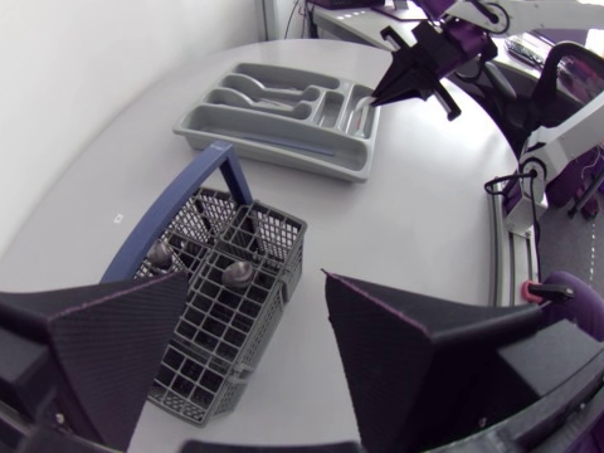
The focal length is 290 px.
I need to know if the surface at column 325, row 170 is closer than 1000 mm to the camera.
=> yep
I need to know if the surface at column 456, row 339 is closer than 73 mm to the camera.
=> yep
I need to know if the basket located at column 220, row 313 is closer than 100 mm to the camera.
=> nope
